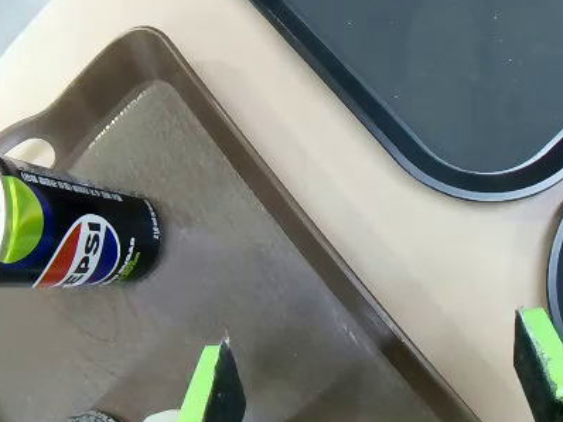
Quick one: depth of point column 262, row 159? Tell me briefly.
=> Estimated at 26 cm.
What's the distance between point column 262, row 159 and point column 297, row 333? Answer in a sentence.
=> They're about 9 cm apart.
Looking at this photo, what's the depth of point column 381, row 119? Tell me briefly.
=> Looks like 24 cm.
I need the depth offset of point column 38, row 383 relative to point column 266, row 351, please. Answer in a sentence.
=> Point column 38, row 383 is farther by 4 cm.
